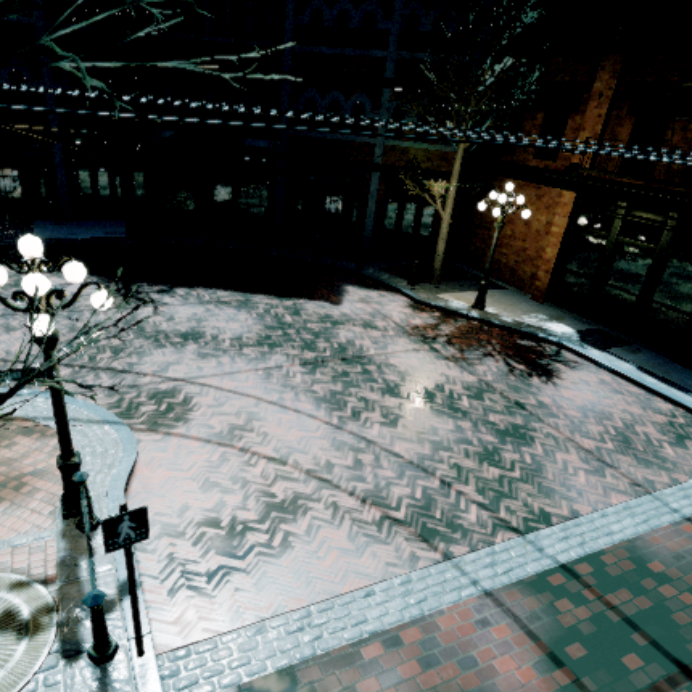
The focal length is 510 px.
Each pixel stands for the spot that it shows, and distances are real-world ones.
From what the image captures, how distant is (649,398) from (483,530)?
7.09 m

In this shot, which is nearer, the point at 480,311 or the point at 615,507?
the point at 615,507

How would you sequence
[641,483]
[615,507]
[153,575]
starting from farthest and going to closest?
[641,483] > [615,507] > [153,575]

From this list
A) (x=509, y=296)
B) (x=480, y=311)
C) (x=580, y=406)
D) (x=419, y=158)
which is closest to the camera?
(x=580, y=406)

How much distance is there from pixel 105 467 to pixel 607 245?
1477cm

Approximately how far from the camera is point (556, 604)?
21.2 feet

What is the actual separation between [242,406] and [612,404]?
8177 millimetres

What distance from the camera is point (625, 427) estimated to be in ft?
36.1

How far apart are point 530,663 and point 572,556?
6.87 ft

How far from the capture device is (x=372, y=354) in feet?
42.4

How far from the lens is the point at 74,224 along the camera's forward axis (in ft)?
69.8

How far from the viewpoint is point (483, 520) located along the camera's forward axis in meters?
7.74

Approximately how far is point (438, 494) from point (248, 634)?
382cm

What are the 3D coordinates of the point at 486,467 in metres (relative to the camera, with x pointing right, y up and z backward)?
(2.42, -2.16, -9.04)

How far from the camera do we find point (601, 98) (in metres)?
15.8

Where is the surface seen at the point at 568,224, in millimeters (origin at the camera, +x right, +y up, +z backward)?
(6797, 3640, -16935)

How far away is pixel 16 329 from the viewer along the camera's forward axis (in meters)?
11.9

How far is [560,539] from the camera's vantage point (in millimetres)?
7592

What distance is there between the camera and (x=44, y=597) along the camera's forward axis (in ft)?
17.5

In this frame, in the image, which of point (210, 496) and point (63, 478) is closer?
point (63, 478)

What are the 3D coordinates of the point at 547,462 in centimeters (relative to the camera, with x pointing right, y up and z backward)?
(359, -215, -942)

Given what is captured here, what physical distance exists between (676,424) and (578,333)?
15.2ft

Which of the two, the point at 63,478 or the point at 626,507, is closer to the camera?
the point at 63,478
